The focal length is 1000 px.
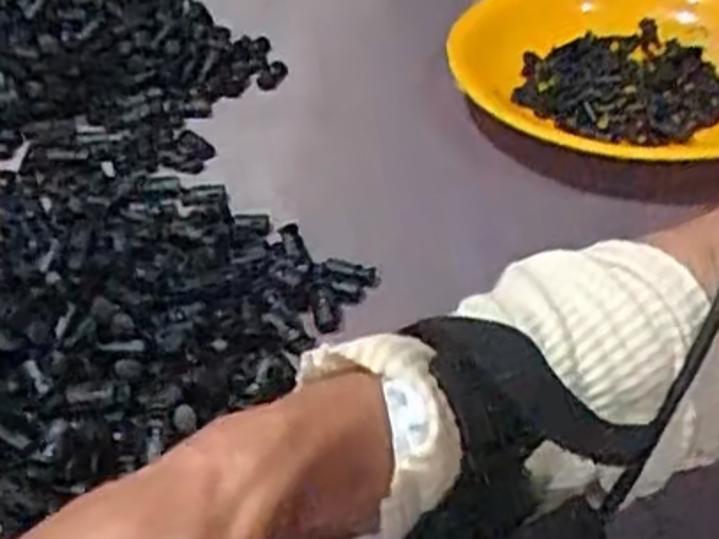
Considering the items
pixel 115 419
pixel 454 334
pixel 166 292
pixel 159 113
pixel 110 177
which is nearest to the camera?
pixel 454 334

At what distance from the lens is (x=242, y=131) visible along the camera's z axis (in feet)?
2.229

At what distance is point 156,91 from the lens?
2.303 ft

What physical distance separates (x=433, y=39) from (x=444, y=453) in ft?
1.734

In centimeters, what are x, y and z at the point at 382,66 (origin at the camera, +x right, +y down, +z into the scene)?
(1.6, -14.3, 70.4)

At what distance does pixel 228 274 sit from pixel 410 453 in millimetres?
293

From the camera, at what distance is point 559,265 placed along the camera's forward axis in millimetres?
327

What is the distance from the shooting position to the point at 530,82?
2.299 feet

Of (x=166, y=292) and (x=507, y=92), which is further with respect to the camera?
(x=507, y=92)

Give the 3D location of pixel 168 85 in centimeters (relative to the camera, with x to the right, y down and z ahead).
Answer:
(-13.4, -12.9, 70.6)

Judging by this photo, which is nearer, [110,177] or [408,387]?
[408,387]

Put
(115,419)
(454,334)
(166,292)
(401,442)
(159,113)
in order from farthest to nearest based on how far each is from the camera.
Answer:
(159,113), (166,292), (115,419), (454,334), (401,442)

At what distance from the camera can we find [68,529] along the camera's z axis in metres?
0.205

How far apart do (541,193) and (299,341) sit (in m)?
0.188

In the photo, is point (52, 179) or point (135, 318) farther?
point (52, 179)

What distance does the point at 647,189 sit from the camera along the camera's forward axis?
61.8 cm

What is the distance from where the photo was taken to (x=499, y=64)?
69.9cm

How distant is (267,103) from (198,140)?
68 mm

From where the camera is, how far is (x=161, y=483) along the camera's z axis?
213 mm

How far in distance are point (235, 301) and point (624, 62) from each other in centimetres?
37.0

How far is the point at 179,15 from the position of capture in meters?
0.752

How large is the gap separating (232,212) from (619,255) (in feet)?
1.033

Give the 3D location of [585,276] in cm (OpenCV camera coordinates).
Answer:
(7.3, 0.2, 32.2)
